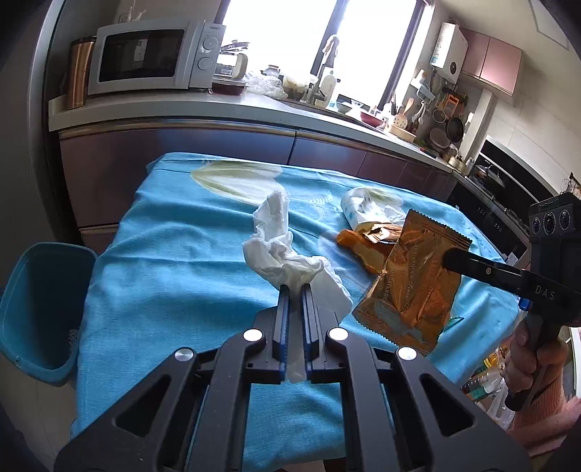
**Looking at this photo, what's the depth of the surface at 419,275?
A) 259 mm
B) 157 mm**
B) 157 mm

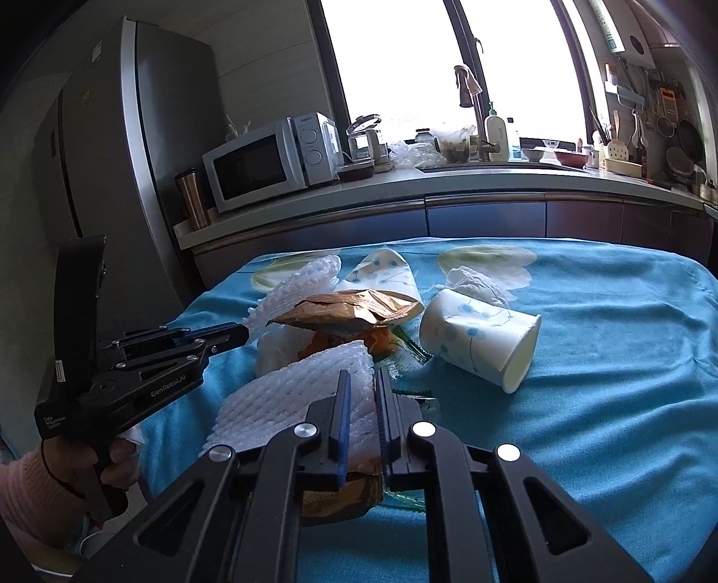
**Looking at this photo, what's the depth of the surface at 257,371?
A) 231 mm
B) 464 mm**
A) 231 mm

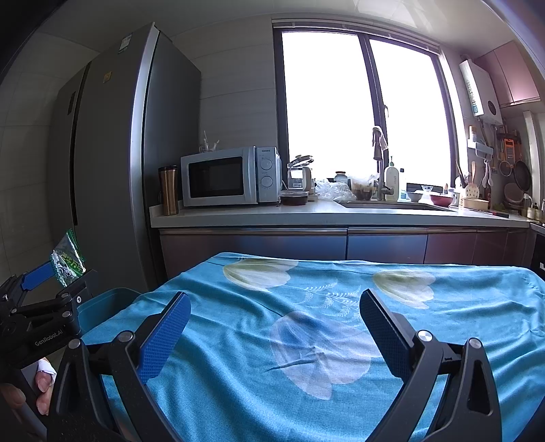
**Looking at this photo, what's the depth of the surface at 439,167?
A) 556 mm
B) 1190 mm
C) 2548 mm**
B) 1190 mm

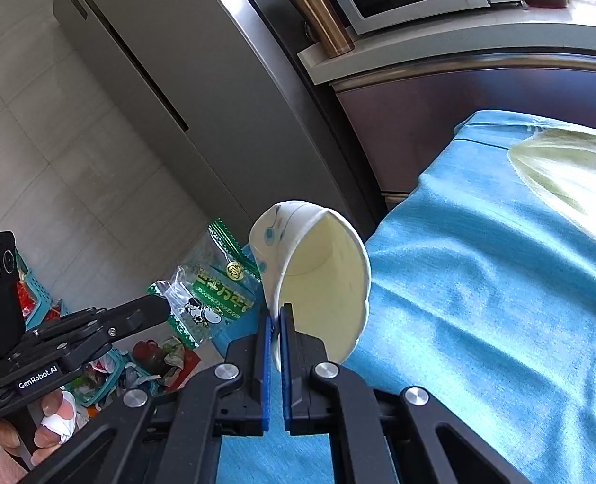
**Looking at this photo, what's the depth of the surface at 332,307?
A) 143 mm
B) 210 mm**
A) 143 mm

